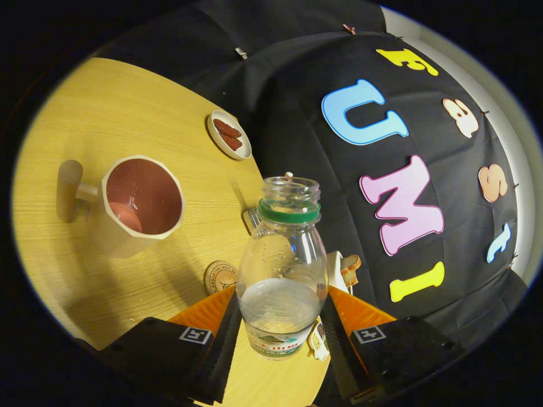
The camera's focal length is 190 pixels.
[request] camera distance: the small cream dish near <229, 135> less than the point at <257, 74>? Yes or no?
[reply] yes
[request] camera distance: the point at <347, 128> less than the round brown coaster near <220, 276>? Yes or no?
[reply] no
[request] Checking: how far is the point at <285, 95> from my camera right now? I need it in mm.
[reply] Its depth is about 681 millimetres.
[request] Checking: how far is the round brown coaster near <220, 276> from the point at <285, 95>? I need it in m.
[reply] They're about 0.806 metres apart.
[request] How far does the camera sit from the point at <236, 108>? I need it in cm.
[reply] The camera is 78.6 centimetres from the point at <236, 108>.
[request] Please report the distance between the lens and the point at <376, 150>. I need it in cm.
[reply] Estimated at 57.7 centimetres.
